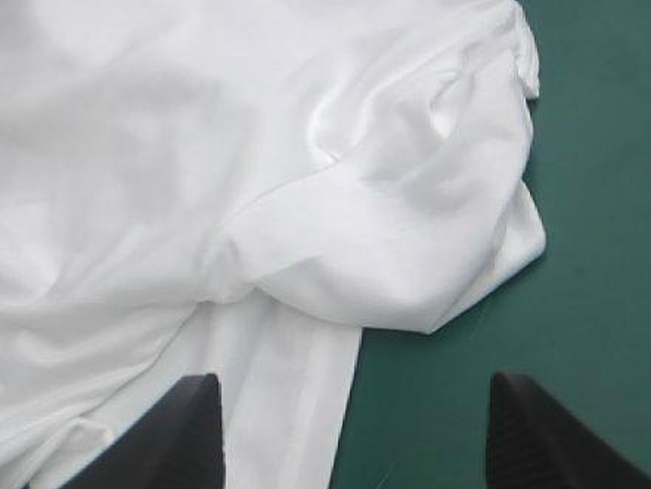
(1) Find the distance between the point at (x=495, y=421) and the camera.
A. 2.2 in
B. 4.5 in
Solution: B
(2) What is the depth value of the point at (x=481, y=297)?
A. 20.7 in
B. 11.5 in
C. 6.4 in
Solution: B
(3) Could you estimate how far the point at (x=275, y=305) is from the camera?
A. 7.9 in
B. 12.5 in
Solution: B
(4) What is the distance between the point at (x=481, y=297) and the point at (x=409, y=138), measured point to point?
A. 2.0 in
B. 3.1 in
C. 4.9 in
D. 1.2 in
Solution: B
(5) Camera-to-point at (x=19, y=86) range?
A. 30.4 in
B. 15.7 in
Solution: B
